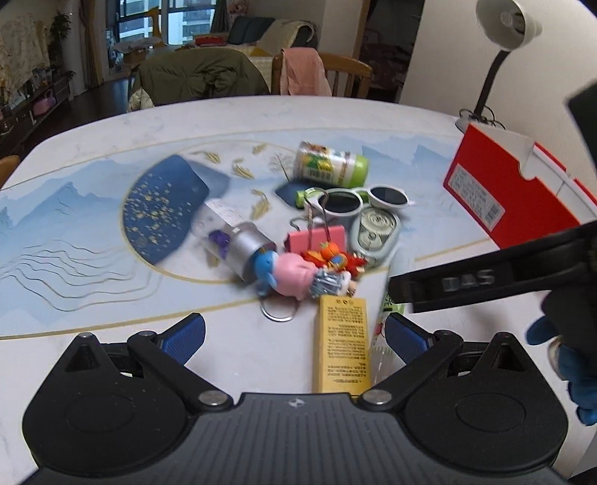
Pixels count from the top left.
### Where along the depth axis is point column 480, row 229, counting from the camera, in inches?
12.4 in

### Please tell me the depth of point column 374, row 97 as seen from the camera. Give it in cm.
298.7 cm

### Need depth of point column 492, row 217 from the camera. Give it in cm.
29.6 cm

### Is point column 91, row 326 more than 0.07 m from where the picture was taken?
Yes

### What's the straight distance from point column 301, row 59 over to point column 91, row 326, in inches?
44.2 in

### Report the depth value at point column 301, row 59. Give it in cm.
92.6 cm

